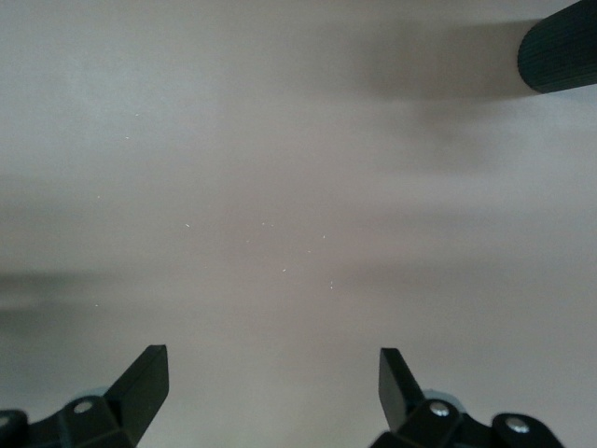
measured depth of point [224, 196] (mm): 518
depth at point [86, 251] (mm): 533
distance camera to point [469, 328] (mm): 574
point [576, 277] ↔ point [221, 287] distance (mm): 552
point [576, 277] camera distance (mm): 558
